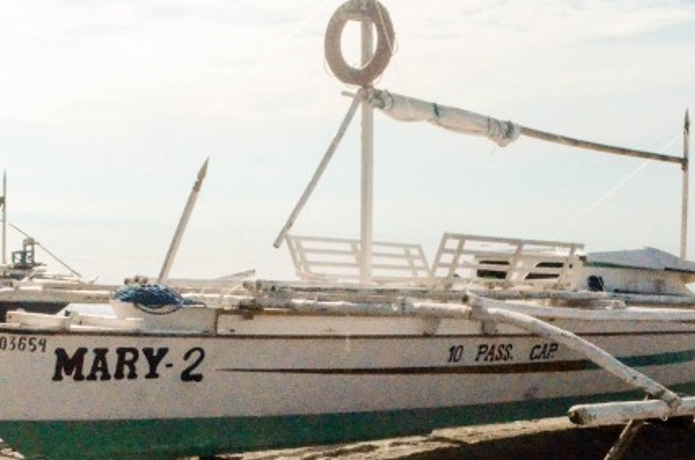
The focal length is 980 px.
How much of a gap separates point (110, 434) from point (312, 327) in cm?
228

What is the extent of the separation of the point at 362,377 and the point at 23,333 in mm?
3560

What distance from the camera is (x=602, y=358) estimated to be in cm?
837

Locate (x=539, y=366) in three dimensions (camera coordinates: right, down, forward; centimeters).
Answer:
(237, 170, 1199)

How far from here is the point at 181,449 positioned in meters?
8.97

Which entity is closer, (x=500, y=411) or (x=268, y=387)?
(x=268, y=387)

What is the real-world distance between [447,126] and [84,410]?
6758mm

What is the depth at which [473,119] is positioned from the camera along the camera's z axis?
13461 mm

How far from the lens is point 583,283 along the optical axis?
1464cm

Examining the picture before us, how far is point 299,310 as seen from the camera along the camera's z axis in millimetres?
8881

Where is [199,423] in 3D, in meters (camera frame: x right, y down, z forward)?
(-1.38, 1.81, 8.98)

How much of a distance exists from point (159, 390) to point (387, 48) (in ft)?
17.4

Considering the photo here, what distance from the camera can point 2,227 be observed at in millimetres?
33917

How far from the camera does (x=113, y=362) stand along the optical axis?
8473mm

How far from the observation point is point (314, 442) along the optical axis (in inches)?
390

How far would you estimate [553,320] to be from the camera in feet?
38.6

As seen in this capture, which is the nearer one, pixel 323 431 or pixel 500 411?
pixel 323 431

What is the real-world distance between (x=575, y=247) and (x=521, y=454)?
4225mm

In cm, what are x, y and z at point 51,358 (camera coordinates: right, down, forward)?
(-251, 109, 820)

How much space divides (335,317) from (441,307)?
4.68 feet
